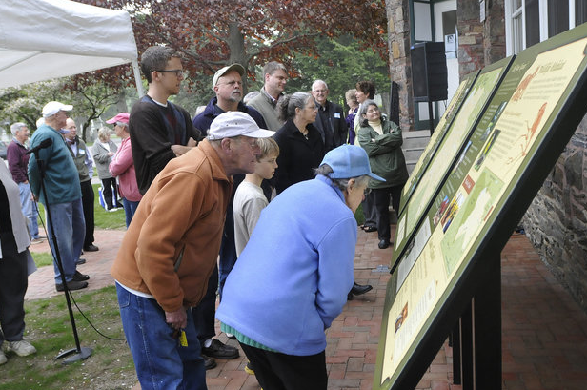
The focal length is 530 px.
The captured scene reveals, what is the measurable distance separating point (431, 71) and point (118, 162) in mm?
4699

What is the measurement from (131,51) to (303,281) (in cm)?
356

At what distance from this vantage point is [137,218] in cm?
243

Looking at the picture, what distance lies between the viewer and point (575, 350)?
11.6 feet

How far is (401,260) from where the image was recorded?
2.21 metres

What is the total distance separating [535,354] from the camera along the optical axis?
3.54 meters

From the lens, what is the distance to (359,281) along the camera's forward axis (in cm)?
549

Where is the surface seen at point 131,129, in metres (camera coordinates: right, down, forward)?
(-1.07, -0.44, 3.55)

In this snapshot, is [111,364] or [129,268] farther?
[111,364]

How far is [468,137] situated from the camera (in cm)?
205

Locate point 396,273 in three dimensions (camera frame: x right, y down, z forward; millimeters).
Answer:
(435, 328, 2196)

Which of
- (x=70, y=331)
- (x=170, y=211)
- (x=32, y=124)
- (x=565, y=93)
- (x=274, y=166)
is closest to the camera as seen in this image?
(x=565, y=93)

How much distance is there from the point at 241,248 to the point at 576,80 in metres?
2.51

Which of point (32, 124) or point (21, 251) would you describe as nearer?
point (21, 251)

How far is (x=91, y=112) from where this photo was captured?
22.6 metres

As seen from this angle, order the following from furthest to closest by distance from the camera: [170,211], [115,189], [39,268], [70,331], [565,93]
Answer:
1. [115,189]
2. [39,268]
3. [70,331]
4. [170,211]
5. [565,93]

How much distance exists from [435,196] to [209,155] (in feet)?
3.34

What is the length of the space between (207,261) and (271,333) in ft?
1.82

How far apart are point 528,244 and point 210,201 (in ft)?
16.3

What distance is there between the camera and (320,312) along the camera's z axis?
2.17m

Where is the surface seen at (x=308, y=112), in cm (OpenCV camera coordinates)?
(13, -70, 452)

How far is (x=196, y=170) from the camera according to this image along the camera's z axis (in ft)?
7.55

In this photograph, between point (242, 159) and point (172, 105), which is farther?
point (172, 105)
